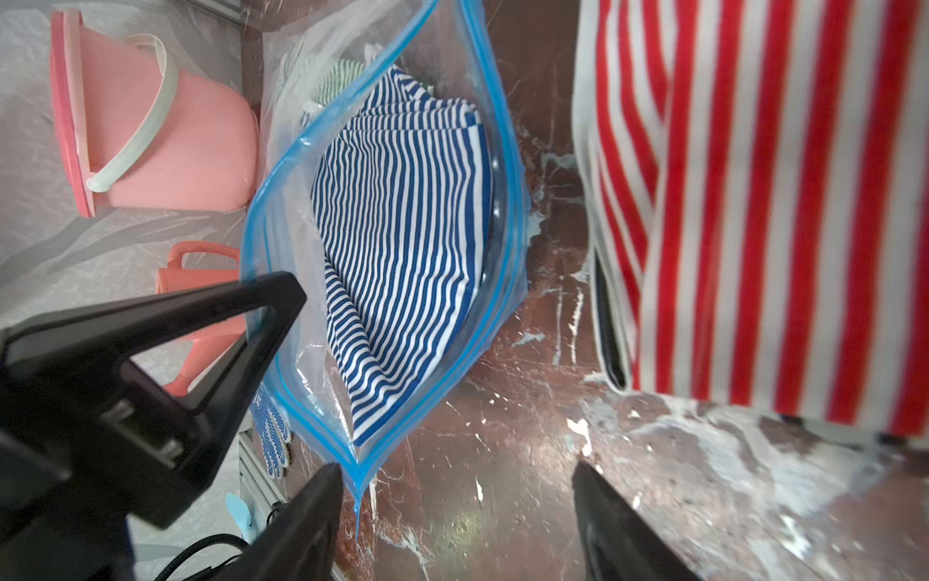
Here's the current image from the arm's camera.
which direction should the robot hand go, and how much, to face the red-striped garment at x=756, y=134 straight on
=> Right: 7.4 centimetres, up: 8.4 centimetres
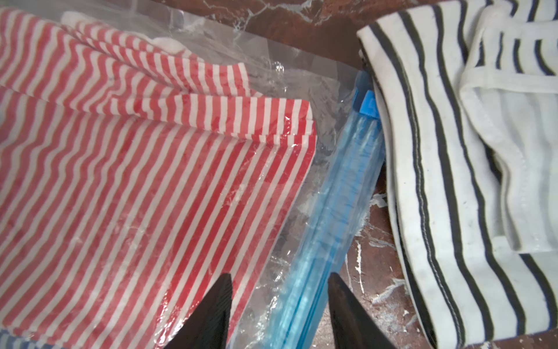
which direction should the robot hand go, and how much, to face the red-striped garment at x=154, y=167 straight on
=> Left: 8.2 centimetres, up: 3.2 centimetres
